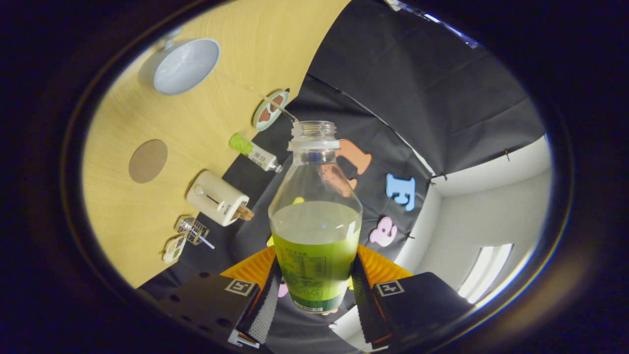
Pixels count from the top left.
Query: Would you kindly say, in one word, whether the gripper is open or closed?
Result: Open
Query: please estimate depth for the spot at [417, 98]
In cm, please. Number only.
Result: 66.1
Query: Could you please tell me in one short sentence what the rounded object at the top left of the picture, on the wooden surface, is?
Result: It looks like a light blue-grey bowl or pan.
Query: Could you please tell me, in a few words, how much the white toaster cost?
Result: Sorry, the photo can't show that.
Query: Verify: the spot at [253, 152] has smaller depth from the camera than the white toaster-like box at [216, 198].
Result: No
